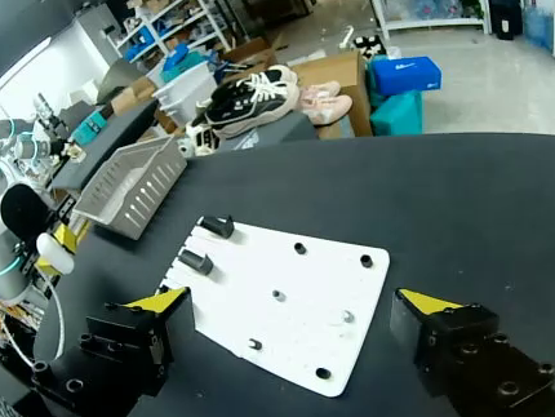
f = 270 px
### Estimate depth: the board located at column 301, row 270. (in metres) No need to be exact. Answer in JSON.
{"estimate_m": 0.30}

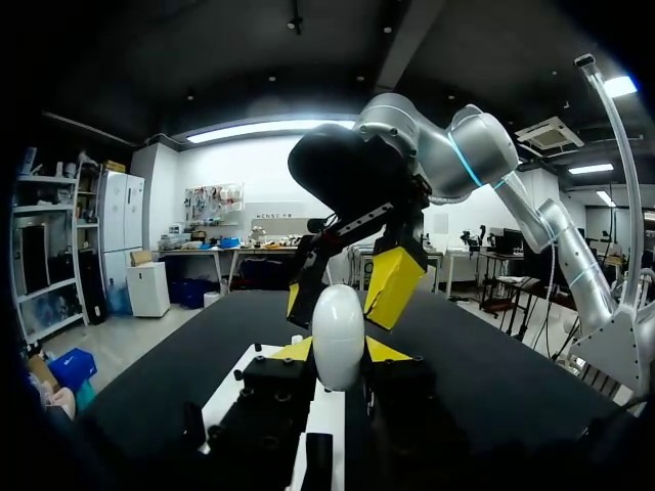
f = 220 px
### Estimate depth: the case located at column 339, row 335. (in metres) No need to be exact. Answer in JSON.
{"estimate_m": 0.09}

